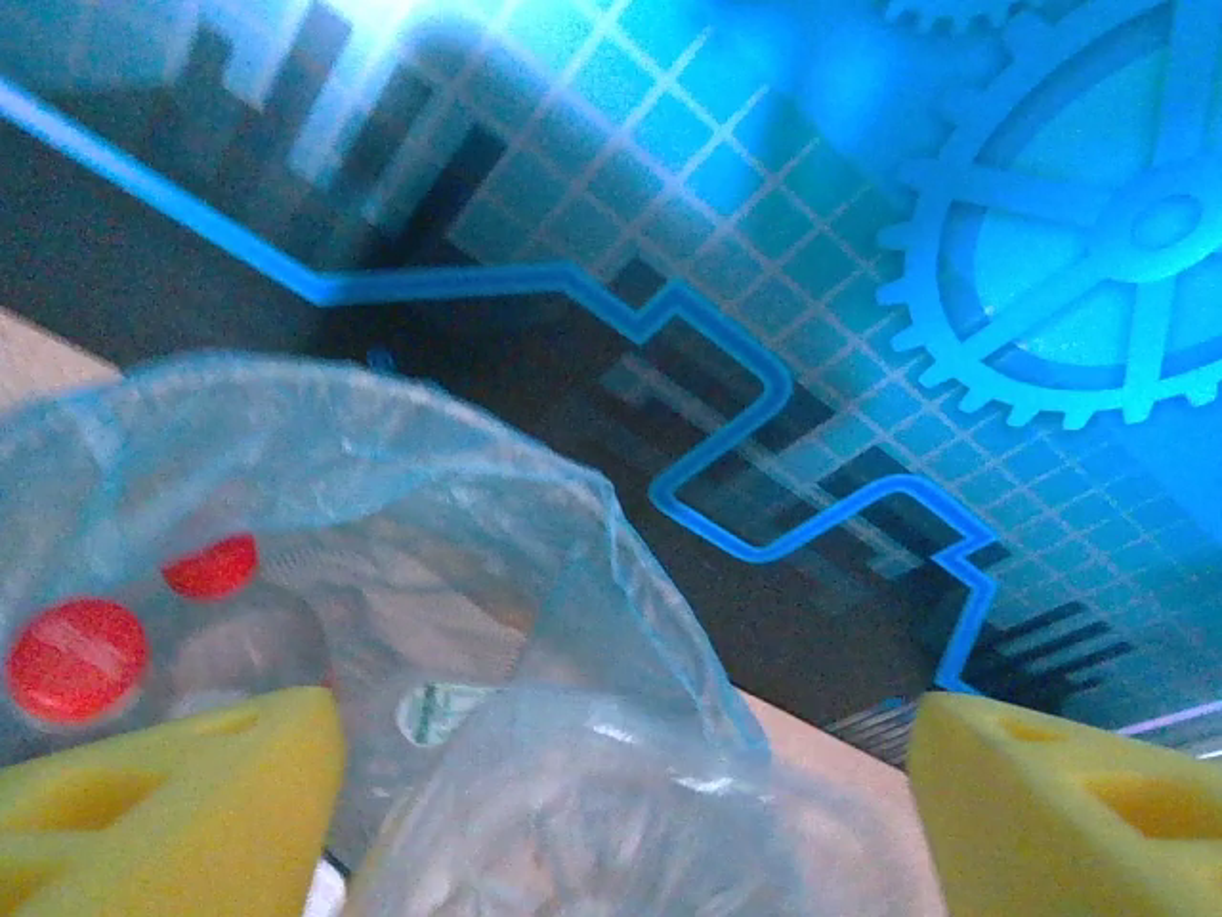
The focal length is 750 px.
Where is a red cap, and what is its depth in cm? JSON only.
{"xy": [79, 658], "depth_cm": 19.0}
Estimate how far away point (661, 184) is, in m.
0.39
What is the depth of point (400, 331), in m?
0.46
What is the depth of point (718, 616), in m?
0.65
